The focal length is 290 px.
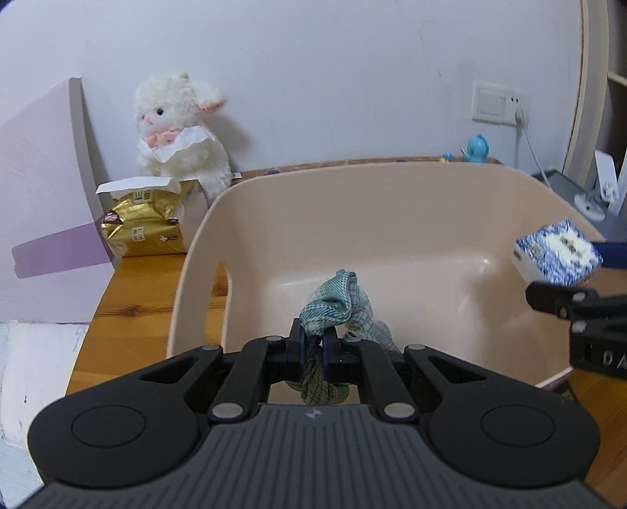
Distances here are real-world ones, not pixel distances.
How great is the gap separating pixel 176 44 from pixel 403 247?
480mm

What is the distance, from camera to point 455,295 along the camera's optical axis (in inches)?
10.37

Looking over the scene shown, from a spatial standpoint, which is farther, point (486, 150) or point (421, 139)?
point (421, 139)

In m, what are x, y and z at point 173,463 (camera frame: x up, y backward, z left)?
(-0.039, -0.039, 0.026)

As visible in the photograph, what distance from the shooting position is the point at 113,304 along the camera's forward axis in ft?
0.95

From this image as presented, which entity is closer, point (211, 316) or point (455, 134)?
point (211, 316)

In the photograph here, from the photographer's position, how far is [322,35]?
1.280ft

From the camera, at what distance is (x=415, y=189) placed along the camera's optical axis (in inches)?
9.89

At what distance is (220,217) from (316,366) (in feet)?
0.44

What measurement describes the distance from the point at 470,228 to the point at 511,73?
0.48 meters

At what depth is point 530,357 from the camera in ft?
0.64

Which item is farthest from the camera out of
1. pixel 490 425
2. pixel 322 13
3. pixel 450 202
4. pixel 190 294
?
pixel 322 13

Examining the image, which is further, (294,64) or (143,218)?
(294,64)

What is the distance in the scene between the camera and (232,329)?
0.647 ft

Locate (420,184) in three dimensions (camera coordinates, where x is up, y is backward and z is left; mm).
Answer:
(63, -248, -96)

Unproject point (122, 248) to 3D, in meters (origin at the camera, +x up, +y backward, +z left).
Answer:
(0.008, -0.341, 0.265)

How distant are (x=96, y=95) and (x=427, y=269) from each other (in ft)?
2.04

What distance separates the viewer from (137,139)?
17.83 inches

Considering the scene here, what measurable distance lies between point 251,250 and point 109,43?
49.1cm

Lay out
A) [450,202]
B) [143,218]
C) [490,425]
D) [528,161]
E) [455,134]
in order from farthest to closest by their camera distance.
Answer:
[528,161]
[455,134]
[143,218]
[450,202]
[490,425]

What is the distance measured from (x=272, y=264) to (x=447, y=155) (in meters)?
0.43

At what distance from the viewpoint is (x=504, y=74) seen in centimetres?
43.9

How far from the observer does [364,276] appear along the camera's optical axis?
0.951 feet
